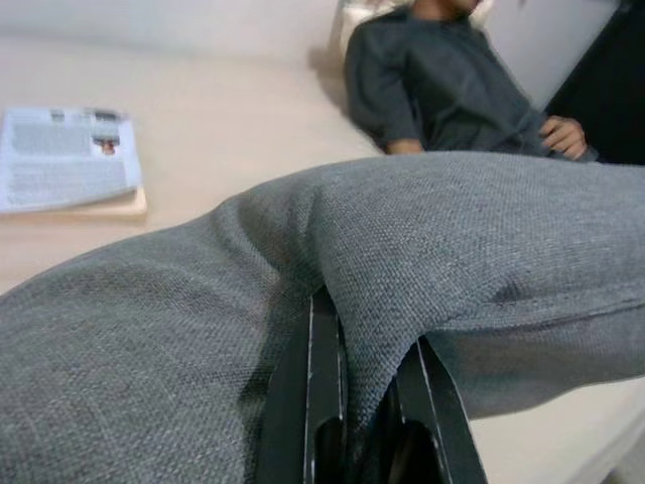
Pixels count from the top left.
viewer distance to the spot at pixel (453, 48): 80.1 cm
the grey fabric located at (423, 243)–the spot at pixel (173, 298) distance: 6.3 cm
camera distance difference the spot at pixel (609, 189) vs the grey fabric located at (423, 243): 4.6 cm
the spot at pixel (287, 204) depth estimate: 13.0 cm
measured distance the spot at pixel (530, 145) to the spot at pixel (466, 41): 26.6 cm
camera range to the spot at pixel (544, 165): 12.8 cm
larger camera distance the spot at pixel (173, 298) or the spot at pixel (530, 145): the spot at pixel (530, 145)
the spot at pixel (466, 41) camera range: 84.1 cm
